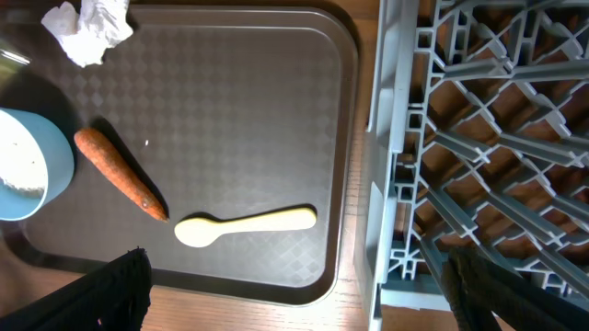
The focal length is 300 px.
### The carrot lands on which side, left or right, if the image is flipped side-to-side? Answer in JSON.
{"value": "right"}

### A person stands in front of the camera, facing it. Which of their hands, left or right, is farther from the carrot? Answer in JSON.
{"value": "left"}

### Pushed sideways the short way to the frame's border, which border does the bowl near (19,206) hit, left or right? Answer in JSON.
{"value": "left"}

